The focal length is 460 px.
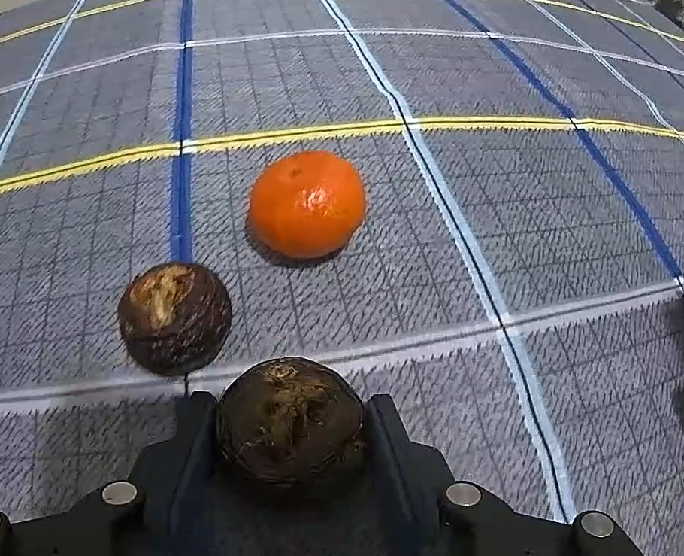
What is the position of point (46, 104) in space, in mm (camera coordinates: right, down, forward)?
(-166, -102, 211)

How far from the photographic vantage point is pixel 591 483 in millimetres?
119

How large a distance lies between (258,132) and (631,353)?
0.591 ft

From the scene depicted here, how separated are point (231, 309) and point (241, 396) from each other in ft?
0.126

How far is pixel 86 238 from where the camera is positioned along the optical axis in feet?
0.513

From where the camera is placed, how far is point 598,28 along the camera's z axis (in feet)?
1.146

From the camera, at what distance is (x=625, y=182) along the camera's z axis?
0.205 meters

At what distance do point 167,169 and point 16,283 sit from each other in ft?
0.257

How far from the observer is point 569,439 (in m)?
0.128

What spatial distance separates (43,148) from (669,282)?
302 mm

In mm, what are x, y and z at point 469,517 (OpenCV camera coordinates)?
(23, 40, 69)

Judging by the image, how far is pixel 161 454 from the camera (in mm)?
82

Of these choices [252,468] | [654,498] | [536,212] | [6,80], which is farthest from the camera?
[6,80]

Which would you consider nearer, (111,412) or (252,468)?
(252,468)

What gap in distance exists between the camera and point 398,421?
9.9cm

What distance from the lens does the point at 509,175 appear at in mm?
196

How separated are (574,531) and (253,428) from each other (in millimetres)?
70

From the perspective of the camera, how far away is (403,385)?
0.442 ft

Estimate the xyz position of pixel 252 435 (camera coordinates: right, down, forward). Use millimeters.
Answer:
(-19, 35, 96)

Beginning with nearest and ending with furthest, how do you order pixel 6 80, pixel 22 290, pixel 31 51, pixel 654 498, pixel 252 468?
pixel 252 468 → pixel 654 498 → pixel 22 290 → pixel 6 80 → pixel 31 51

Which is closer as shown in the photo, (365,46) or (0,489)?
(0,489)

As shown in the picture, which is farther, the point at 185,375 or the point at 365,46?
the point at 365,46

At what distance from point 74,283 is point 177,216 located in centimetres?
4.7
